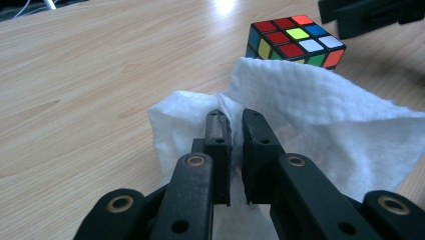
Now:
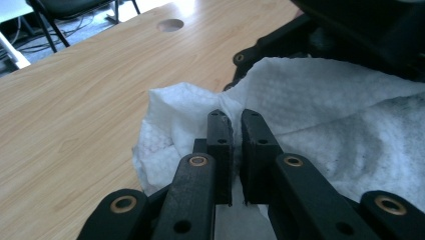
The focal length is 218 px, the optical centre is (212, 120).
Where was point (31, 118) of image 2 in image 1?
[95, 42]
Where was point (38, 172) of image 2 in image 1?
[103, 85]
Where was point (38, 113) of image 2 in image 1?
[101, 39]
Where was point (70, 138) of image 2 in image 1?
[133, 63]
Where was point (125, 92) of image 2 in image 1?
[186, 34]
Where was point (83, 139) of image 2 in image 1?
[145, 65]
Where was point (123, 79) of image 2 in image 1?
[184, 23]
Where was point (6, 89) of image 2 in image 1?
[71, 16]
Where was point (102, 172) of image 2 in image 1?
[164, 95]
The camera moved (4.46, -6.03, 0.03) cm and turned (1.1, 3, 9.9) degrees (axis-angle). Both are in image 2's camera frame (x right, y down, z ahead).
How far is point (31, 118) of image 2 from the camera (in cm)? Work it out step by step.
In image 1: (95, 42)
Lens distortion: small
Corrected for the turn = (95, 42) rotated by (-1.1, -3, -9.9) degrees = (69, 67)
Shift in y = 67 - 118 = -51 px
Pixels from centre = 67 - 120 = -53 px
Depth = (focal length * move down - pixels from centre * move ahead) / shift = (218 * (-6.03) - (-53) * 0.03) / (-51) = (-1314.54 - (-1.59)) / (-51) = -1312.95 / (-51) = 25.7 cm
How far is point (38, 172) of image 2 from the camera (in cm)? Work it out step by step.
In image 1: (103, 85)
Lens distortion: small
Corrected for the turn = (103, 85) rotated by (-1.1, -3, -9.9) degrees = (84, 109)
Shift in y = 109 - 172 = -63 px
Pixels from centre = 109 - 120 = -11 px
Depth = (focal length * move down - pixels from centre * move ahead) / shift = (218 * (-6.03) - (-11) * 0.03) / (-63) = (-1314.54 - (-0.33)) / (-63) = -1314.21 / (-63) = 20.9 cm
